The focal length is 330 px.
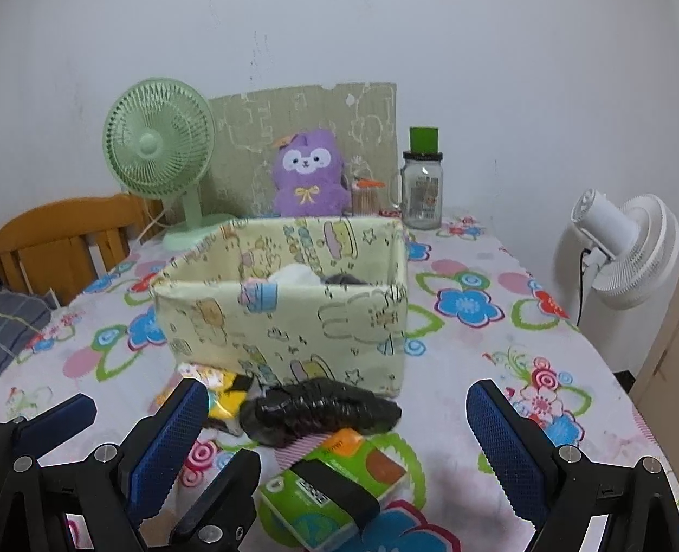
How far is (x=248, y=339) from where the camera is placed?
23.0 centimetres

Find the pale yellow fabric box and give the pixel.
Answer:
(284,319)

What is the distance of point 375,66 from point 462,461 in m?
0.674

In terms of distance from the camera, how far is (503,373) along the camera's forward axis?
0.830 ft

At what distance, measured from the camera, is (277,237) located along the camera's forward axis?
1.147 ft

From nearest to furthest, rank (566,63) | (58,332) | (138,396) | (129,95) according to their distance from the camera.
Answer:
(138,396) → (58,332) → (129,95) → (566,63)

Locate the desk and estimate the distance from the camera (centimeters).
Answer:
(518,351), 27.6 centimeters

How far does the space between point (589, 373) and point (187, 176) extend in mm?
606

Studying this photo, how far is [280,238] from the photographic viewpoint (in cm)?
34.9

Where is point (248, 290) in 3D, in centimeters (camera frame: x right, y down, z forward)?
(-5.9, 0.9, 21.1)

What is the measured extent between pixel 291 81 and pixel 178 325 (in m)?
0.568

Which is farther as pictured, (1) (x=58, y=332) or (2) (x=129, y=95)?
(2) (x=129, y=95)

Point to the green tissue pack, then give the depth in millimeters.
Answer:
[333, 493], 150 millimeters

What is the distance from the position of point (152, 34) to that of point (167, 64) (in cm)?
9.9

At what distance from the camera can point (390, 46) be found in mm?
558

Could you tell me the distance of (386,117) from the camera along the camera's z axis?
62.8 centimetres

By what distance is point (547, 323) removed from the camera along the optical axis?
0.309 m

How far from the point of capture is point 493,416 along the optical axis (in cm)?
8.7

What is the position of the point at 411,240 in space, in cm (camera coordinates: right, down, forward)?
(11.8, -5.9, 53.8)

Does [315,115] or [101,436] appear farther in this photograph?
[315,115]
